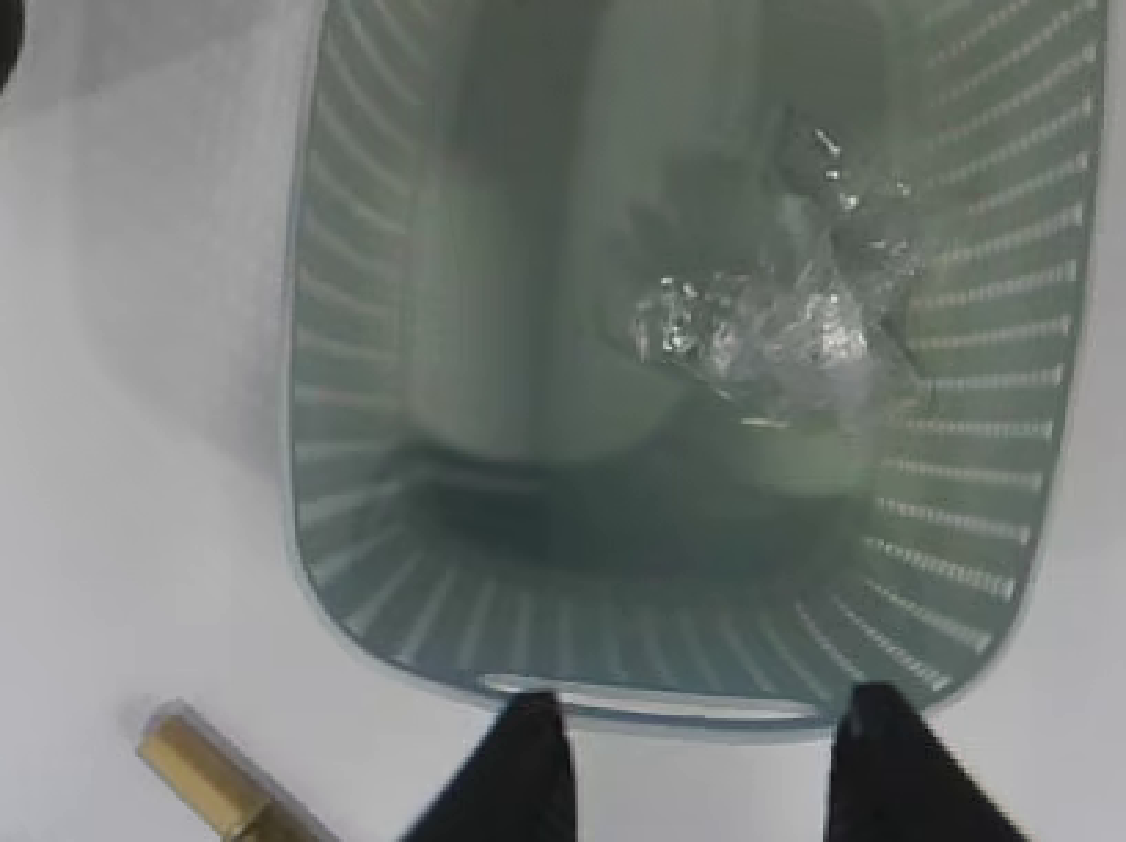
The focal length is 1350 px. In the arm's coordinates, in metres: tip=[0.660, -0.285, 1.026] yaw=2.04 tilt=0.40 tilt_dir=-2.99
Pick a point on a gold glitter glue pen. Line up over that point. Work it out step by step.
Gold glitter glue pen: pixel (273, 837)
Spot straight below the gripper: (563, 499)
Gap right in the image: about -0.071 m
Gap up in the image: about -0.080 m
Image right, in the arm's axes = (cos(yaw), sin(yaw)) = (cos(2.04), sin(2.04)) = (-0.452, 0.892)
Image up, in the arm's axes = (-sin(yaw), cos(yaw)) = (-0.892, -0.452)
Move = gap right * image right + gap up * image up = -0.071 * (-0.452, 0.892) + (-0.080) * (-0.892, -0.452) = (0.103, -0.027) m
Goal = tip + move = (0.660, -0.285) + (0.103, -0.027) = (0.763, -0.312) m
Length of the move = sqrt(0.103^2 + (-0.027)^2) = 0.106 m
Lined up before the move (within 0.02 m)? 0.106 >= 0.02, so no
